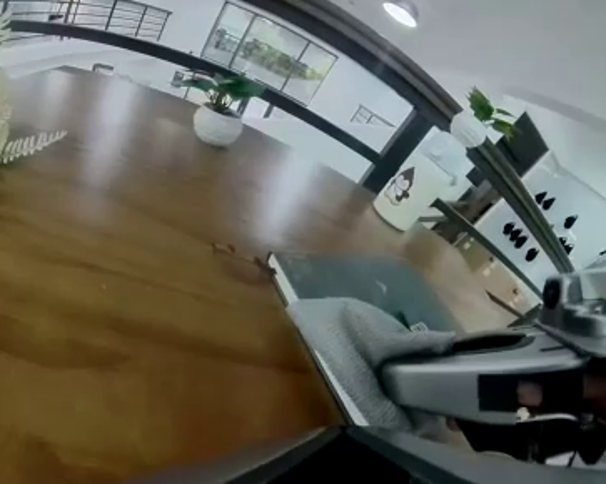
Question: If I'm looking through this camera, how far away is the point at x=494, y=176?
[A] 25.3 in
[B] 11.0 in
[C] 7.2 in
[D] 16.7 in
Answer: A

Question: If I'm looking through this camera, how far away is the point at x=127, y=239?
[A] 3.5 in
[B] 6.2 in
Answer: B

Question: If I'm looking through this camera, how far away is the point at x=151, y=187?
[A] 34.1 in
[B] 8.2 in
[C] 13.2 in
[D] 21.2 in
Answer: B

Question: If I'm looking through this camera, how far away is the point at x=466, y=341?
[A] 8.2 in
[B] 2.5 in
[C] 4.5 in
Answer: C

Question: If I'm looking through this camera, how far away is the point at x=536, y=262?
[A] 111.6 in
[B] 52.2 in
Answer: A

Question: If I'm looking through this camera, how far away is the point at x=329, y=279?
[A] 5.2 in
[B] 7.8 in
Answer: B

